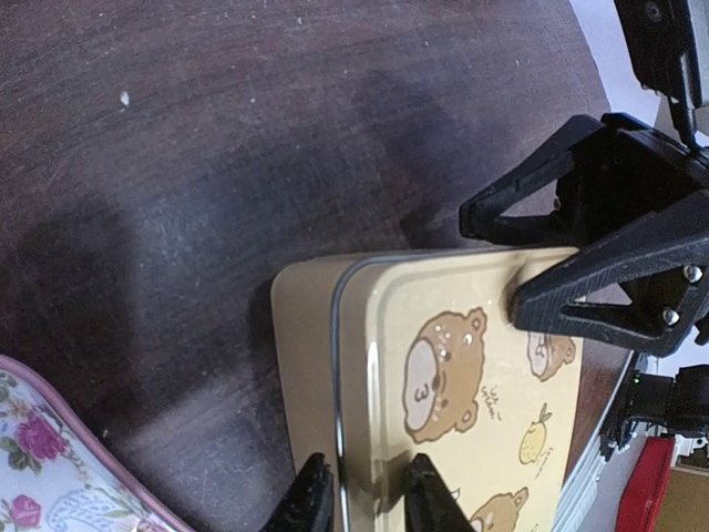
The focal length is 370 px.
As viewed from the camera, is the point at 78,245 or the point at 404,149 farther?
the point at 404,149

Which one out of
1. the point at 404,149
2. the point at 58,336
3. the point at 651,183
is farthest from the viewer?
the point at 404,149

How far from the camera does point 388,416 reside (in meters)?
0.09

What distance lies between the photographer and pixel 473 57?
0.21m

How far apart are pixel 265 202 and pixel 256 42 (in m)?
0.07

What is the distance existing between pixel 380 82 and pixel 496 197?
0.262 feet

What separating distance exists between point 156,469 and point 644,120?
60.2 cm

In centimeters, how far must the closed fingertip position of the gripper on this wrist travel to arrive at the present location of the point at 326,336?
3.9

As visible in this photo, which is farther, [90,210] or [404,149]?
[404,149]

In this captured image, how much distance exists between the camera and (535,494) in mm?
145

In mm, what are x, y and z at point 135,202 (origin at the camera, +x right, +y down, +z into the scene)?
(-74, -24, 105)

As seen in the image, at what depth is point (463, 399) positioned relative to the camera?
4.07 inches

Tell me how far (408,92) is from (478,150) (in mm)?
58

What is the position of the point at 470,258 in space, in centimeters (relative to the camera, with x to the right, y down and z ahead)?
(3.0, -0.5, 10.2)

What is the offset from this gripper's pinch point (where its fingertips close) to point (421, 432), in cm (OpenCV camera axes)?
(1.4, -1.1, 0.1)

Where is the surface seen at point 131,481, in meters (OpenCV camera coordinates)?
(-0.078, 0.068, 0.095)

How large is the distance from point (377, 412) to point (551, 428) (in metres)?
0.10

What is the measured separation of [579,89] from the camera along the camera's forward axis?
1.045 feet

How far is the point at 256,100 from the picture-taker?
0.13 m

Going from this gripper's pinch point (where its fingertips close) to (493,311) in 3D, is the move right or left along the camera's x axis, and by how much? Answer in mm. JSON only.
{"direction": "right", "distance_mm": 38}

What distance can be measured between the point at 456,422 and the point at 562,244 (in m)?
0.10

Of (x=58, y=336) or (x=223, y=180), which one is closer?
(x=58, y=336)

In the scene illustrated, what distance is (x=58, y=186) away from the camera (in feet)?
0.29

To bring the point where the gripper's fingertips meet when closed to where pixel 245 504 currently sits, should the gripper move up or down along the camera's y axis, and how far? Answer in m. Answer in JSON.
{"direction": "down", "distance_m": 0.038}

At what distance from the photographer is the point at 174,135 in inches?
4.37

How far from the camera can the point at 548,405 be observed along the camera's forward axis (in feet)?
0.45

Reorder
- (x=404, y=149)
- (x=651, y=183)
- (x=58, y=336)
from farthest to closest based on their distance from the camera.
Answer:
(x=404, y=149) > (x=651, y=183) > (x=58, y=336)
